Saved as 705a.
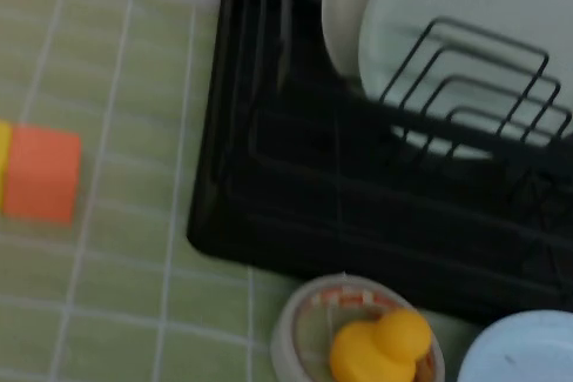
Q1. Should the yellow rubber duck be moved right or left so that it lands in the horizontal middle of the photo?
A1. left

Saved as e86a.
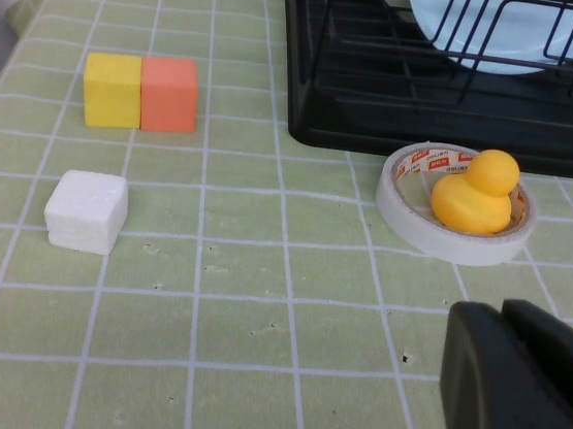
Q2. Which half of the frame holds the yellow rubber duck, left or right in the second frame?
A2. right

